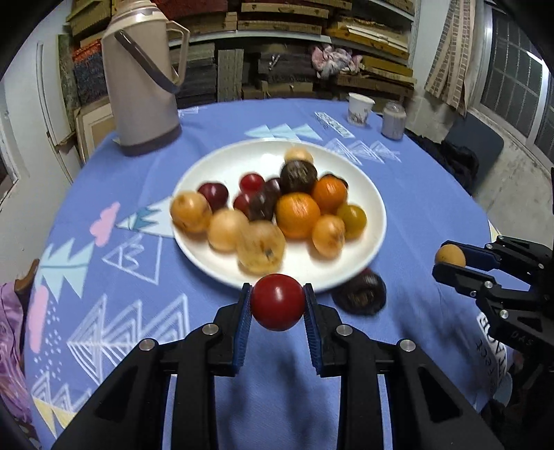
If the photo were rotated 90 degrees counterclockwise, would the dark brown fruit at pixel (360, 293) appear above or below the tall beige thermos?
above
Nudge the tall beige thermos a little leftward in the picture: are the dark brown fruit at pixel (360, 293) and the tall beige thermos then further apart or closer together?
further apart
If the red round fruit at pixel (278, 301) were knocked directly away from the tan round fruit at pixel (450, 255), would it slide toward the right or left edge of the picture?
left
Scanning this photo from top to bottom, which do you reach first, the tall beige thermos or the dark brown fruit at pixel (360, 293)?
the tall beige thermos
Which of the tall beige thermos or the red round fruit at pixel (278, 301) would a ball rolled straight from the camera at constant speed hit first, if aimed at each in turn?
the red round fruit
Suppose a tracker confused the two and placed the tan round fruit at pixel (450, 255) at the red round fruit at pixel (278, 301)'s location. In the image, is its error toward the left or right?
left
